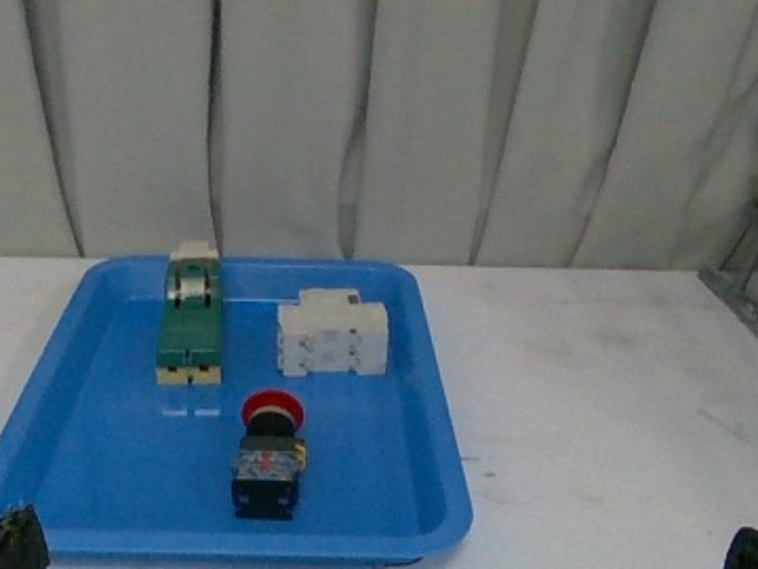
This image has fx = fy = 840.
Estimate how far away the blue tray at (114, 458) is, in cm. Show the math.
Actual span: about 26.1 cm
Opposite edges: (20, 401), (450, 413)
Span in pixels = sqrt((450 - 20)^2 + (413 - 401)^2) = 430 px
Distance from the camera = focal length * actual span / span in pixels = 840 * 26.1 / 430 = 51.0 cm
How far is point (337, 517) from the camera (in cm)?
47.5
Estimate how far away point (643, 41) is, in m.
0.630
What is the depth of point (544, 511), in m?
0.485
